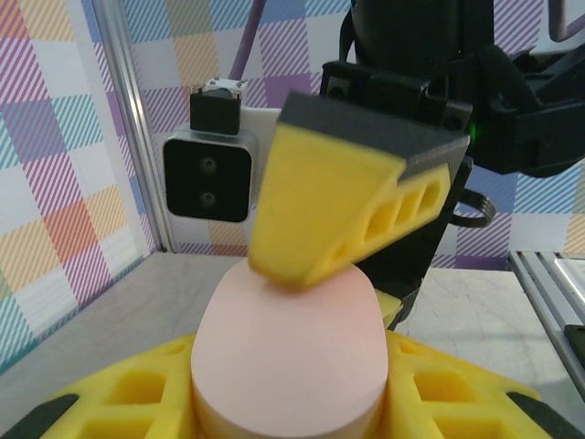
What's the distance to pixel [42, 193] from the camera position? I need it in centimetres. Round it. Approx. 58 cm
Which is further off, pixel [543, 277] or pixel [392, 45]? Pixel [543, 277]
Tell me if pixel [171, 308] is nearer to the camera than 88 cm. Yes
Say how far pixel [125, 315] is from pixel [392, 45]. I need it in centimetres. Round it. Approx. 58 cm
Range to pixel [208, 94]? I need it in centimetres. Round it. Approx. 16 cm
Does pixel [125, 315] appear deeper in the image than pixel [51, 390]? Yes
